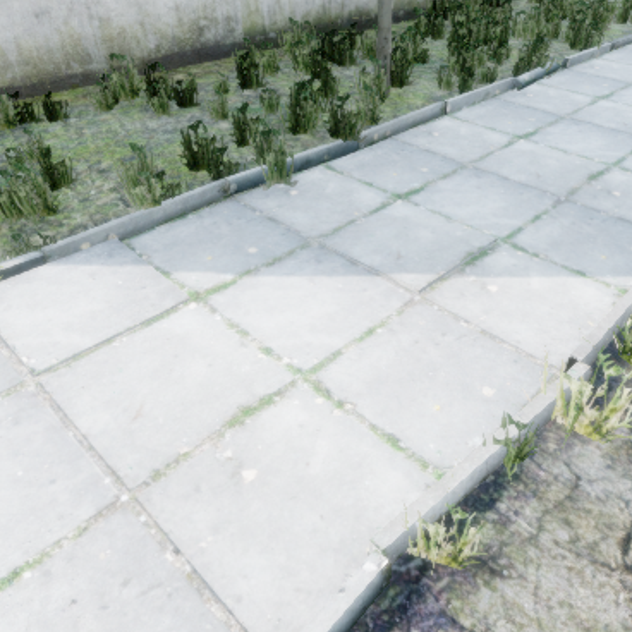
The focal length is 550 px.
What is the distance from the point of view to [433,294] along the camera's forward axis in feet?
11.5

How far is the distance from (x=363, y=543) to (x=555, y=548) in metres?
0.78

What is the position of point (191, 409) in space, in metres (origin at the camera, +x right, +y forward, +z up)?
(-0.61, 2.85, -0.46)

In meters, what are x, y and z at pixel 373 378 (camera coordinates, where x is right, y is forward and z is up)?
(0.32, 2.95, -0.33)

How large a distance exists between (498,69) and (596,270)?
528 centimetres

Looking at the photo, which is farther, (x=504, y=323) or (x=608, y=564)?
(x=504, y=323)

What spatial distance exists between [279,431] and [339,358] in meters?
0.59

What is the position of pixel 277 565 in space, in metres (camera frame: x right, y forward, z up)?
(-0.14, 2.19, -0.97)

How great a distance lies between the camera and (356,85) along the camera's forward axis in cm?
656

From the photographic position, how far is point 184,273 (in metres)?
3.81

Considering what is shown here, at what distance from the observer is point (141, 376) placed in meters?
3.05

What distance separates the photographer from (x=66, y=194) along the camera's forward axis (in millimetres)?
4797

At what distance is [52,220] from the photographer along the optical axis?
445cm

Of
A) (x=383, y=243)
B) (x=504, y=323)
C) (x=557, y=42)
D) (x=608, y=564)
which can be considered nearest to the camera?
(x=608, y=564)

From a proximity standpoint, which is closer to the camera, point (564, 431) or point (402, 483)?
point (402, 483)

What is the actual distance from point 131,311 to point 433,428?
1959 mm

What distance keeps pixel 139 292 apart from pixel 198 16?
18.9 feet

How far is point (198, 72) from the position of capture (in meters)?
7.67

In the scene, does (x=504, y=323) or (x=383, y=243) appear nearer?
(x=504, y=323)

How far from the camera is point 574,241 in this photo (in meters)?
3.97

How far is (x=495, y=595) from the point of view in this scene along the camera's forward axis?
204 cm

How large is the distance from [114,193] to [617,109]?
5773mm

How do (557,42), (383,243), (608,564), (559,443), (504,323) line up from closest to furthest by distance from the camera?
(608,564), (559,443), (504,323), (383,243), (557,42)
